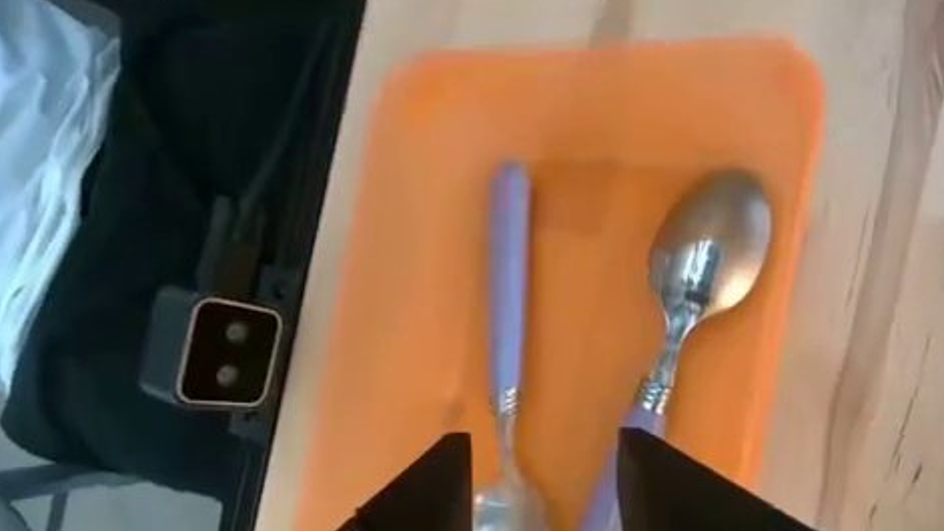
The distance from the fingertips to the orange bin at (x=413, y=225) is 17.0 cm.
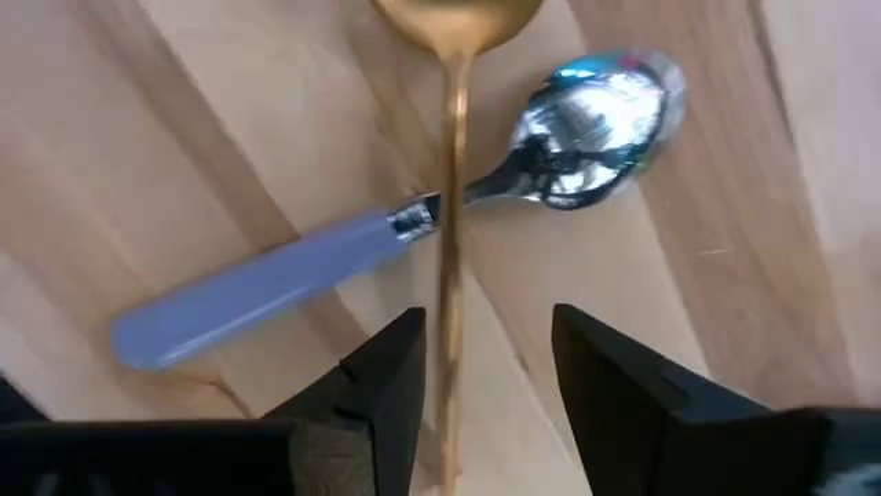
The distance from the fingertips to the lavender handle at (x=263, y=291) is 5.9 cm.
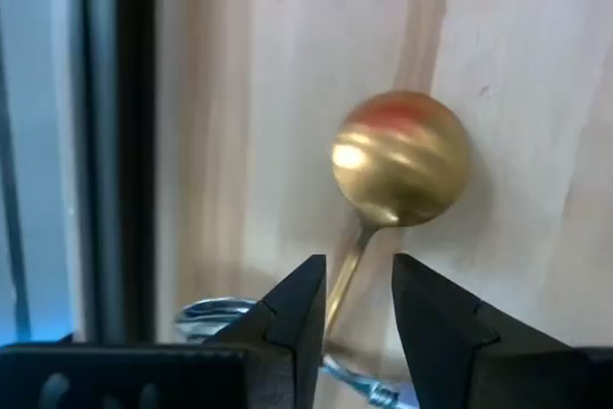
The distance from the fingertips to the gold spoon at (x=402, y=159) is 3.5 cm.
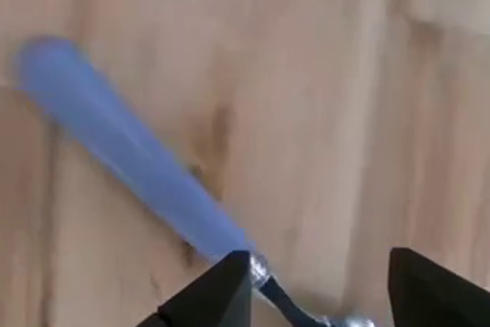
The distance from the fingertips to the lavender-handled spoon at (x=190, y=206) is 5.1 cm.
